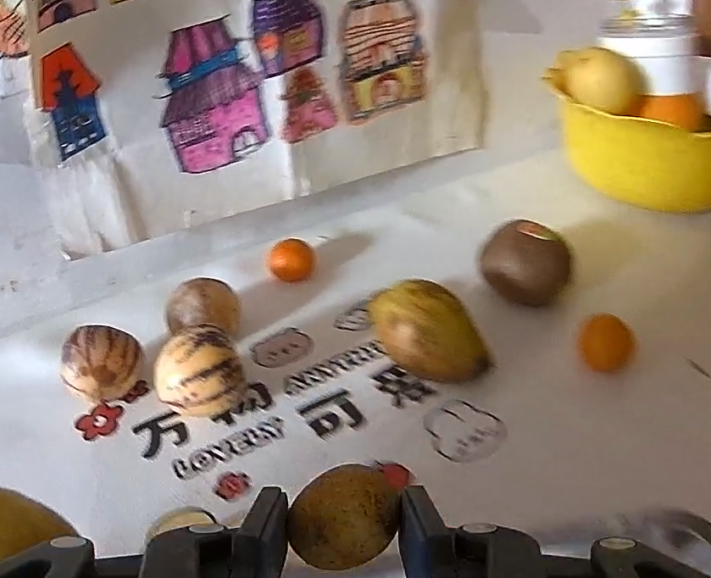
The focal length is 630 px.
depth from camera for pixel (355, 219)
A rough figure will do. I'd say 0.53 m.
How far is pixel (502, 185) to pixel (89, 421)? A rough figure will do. Estimated: 0.40 m.
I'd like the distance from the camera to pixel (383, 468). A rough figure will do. It's 0.32 m away.
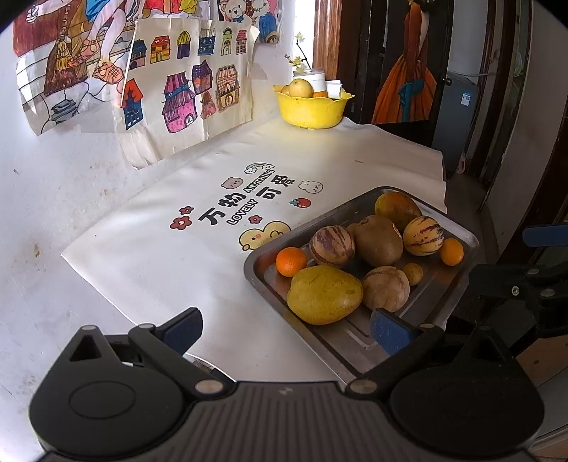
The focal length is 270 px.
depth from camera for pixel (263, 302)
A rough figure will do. I'd say 0.26 m.
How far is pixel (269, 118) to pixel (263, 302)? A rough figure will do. Estimated: 0.60 m.
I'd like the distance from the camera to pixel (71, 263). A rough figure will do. It's 0.28 m away.
